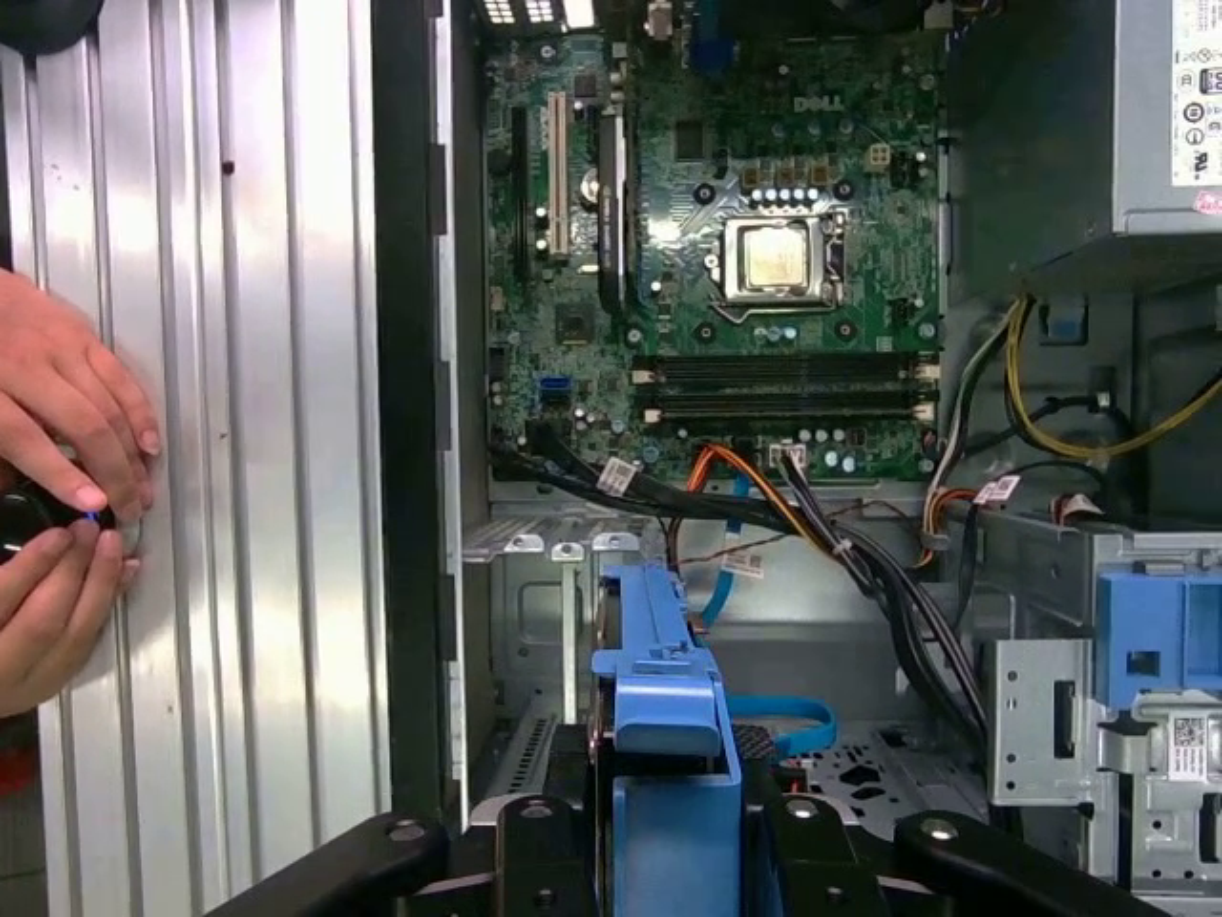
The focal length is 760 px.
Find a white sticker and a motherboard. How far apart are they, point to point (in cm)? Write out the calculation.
White sticker: pixel (1190, 759), depth ≈ 26.9 cm
Motherboard: pixel (715, 268), depth ≈ 41.6 cm
Gap across the image ≈ 26.2 cm
Depth gap = 41.6 − 26.9 = 14.7 cm
Straight-line distance = √(gap across the image² + depth gap²) = √(26.2² + 14.7²) = 30.0 cm
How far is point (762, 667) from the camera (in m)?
0.444
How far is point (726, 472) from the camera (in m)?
0.404
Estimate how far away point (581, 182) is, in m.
0.413
